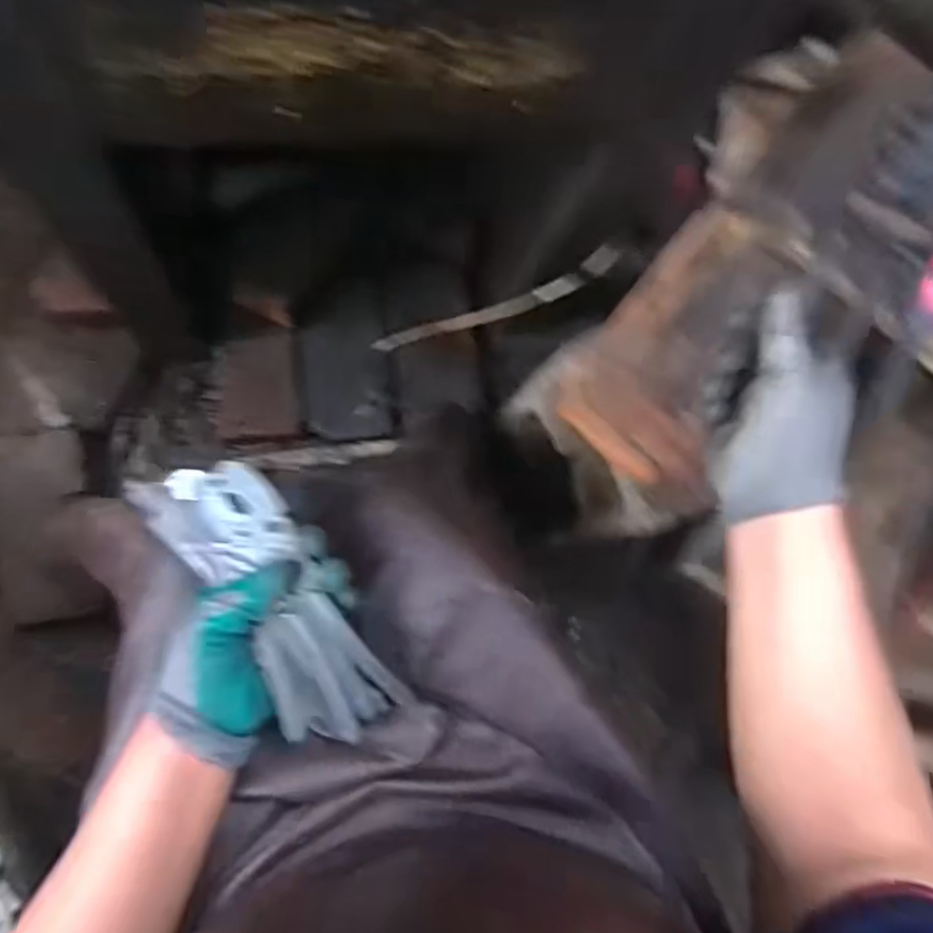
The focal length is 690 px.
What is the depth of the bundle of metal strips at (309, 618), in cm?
41.3
